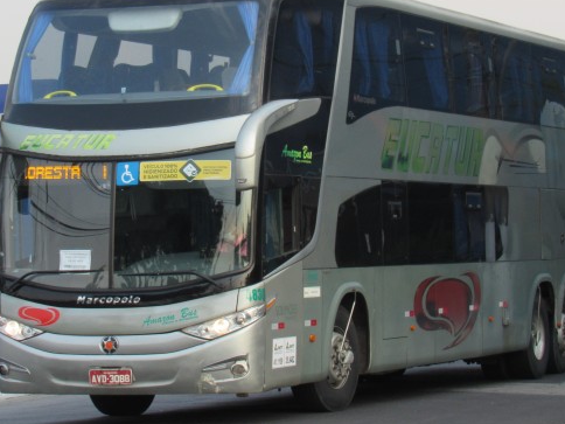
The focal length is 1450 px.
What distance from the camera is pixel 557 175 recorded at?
20.3m

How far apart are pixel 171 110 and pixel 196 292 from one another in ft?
5.49

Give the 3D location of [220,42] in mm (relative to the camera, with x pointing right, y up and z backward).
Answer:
(-573, 1552, -13271)

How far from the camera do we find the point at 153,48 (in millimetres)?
13388

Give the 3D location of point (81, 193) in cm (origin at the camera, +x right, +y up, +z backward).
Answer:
(-182, 17, -1307)

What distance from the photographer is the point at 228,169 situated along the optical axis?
12.8 metres

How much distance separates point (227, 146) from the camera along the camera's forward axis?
1282 centimetres

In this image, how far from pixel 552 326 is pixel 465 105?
4.09 metres

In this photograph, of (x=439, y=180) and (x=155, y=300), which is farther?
(x=439, y=180)

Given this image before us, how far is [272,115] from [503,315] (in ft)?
21.5

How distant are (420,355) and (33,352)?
4839mm

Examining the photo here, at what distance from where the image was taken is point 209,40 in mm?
13294

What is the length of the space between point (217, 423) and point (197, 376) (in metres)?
1.26

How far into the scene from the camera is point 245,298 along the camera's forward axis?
41.8 feet

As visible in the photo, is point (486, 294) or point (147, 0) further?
point (486, 294)

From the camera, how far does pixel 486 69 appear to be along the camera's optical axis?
59.5ft

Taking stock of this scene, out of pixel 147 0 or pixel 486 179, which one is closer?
pixel 147 0

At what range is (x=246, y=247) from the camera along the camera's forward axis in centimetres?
1282

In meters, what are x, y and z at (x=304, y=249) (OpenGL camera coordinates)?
(0.20, -0.35, -13.68)

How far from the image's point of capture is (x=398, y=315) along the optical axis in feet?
51.2

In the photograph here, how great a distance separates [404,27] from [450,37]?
54.9 inches
